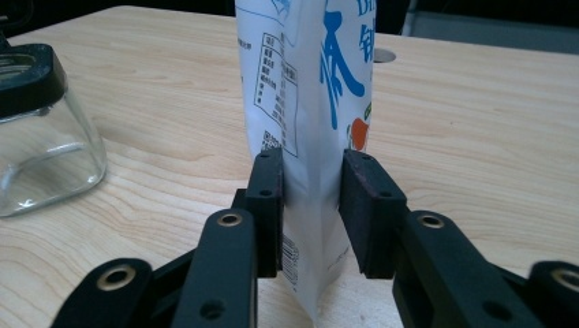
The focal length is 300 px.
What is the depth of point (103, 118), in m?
0.280
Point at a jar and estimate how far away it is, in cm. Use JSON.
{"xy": [41, 137], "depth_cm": 17.2}
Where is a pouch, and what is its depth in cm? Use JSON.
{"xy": [310, 103], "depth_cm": 8.4}
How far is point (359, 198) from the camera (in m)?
0.081
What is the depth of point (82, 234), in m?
0.179
